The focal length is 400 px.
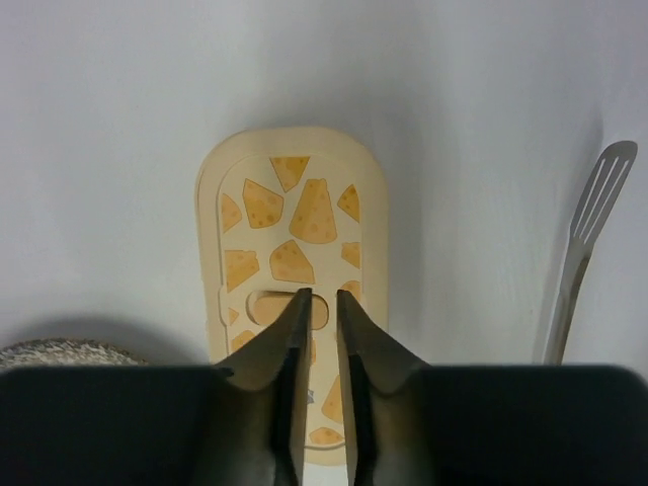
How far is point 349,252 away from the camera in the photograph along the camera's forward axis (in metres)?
0.199

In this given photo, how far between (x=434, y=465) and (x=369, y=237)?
155 mm

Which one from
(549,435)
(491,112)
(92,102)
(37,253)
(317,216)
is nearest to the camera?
(549,435)

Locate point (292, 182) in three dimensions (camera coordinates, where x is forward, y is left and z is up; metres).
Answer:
(0.199, 0.018, 0.032)

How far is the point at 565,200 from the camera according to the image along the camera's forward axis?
22.5 cm

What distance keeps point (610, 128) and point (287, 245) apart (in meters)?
0.187

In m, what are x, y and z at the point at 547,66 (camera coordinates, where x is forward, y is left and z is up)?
(0.212, -0.119, 0.098)

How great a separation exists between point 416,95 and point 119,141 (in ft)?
0.632

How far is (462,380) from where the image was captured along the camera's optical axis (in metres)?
0.035

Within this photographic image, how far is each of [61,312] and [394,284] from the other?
0.249 metres

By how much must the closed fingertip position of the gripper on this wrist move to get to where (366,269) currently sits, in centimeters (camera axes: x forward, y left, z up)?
(4.8, -2.1, 0.8)

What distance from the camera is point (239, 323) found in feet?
0.722

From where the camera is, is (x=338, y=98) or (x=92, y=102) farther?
(x=92, y=102)

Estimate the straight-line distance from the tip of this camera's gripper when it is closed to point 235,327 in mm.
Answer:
91

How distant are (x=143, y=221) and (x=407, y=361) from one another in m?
0.238

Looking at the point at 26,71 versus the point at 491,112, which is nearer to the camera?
the point at 491,112

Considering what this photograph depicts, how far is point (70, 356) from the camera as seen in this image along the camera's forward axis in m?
0.288

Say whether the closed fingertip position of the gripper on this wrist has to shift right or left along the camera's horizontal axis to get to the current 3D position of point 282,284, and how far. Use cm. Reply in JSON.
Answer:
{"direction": "left", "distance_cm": 2.2}

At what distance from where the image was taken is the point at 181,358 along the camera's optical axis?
0.287 metres

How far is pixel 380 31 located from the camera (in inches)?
8.74

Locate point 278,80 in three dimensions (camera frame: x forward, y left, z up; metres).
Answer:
(0.236, 0.029, 0.100)

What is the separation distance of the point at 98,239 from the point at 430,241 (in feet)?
0.748

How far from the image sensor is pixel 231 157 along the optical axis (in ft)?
0.665

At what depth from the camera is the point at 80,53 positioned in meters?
0.253

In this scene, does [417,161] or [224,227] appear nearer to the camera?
[224,227]

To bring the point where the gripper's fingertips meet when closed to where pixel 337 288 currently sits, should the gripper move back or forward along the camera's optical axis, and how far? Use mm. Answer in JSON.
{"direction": "forward", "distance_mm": 54}

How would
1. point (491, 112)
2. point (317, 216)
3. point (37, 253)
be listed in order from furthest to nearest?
point (37, 253), point (491, 112), point (317, 216)
